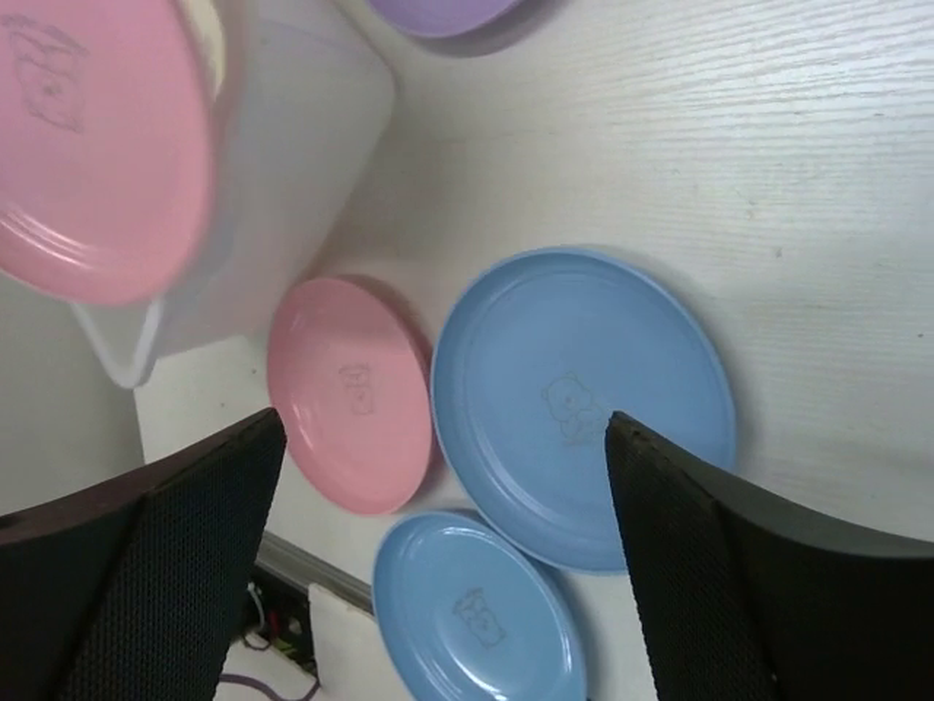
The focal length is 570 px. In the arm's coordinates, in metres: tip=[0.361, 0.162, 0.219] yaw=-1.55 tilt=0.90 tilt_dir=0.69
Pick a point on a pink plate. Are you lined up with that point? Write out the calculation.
Pink plate: pixel (89, 148)
Going straight down, the gripper lands at: (682, 329)
Gap right in the image ≈ -0.222 m
Gap up in the image ≈ 0.086 m
Image right, in the arm's axes = (cos(yaw), sin(yaw)) = (cos(-1.55), sin(-1.55)) = (0.021, -1.000)
Image up, in the arm's axes = (-sin(yaw), cos(yaw)) = (1.000, 0.021)
Move = gap right × image right + gap up × image up = -0.222 × (0.021, -1.000) + 0.086 × (1.000, 0.021) = (0.081, 0.224) m
Target = tip + move = (0.361, 0.162) + (0.081, 0.224) = (0.442, 0.386) m
Distance to move = √(0.081² + 0.224²) = 0.238 m
Lined up (within 0.02 m)? 0.238 ≥ 0.02, so no
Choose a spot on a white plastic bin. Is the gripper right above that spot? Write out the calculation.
White plastic bin: pixel (292, 175)
Going straight down, the gripper lands at: (682, 329)
Gap right in the image ≈ -0.229 m
Gap up in the image ≈ 0.082 m
Image right, in the arm's axes = (cos(yaw), sin(yaw)) = (cos(-1.55), sin(-1.55)) = (0.021, -1.000)
Image up, in the arm's axes = (-sin(yaw), cos(yaw)) = (1.000, 0.021)
Move = gap right × image right + gap up × image up = -0.229 × (0.021, -1.000) + 0.082 × (1.000, 0.021) = (0.077, 0.231) m
Target = tip + move = (0.361, 0.162) + (0.077, 0.231) = (0.438, 0.393) m
Distance to move = √(0.077² + 0.231²) = 0.243 m
Lined up (within 0.02 m)? 0.243 ≥ 0.02, so no
